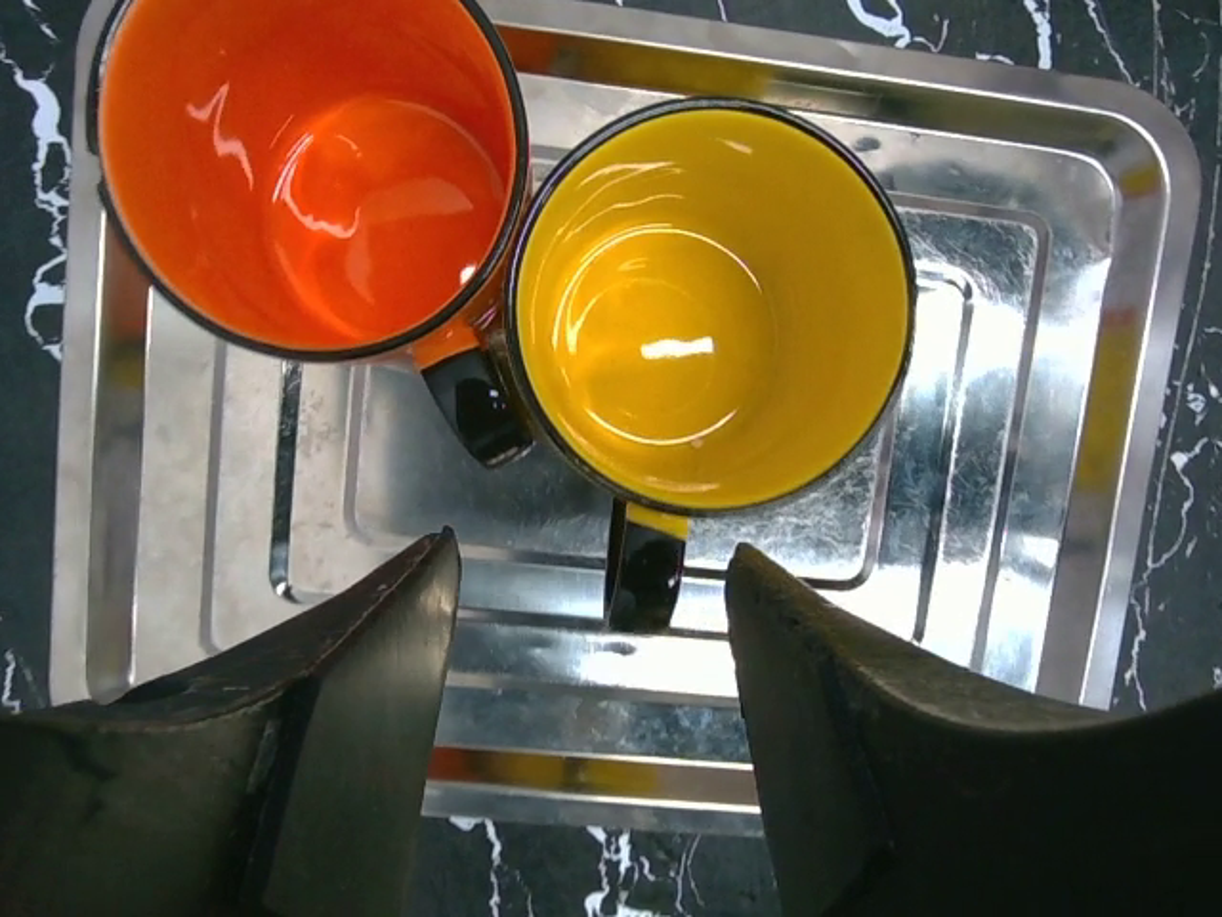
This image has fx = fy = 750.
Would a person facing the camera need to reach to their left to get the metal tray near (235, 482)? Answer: No.
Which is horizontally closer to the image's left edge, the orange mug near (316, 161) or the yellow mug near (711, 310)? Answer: The orange mug.
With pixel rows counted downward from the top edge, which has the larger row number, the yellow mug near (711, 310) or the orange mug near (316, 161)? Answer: The yellow mug.
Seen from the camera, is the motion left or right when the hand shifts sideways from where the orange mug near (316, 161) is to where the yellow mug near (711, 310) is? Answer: Right.
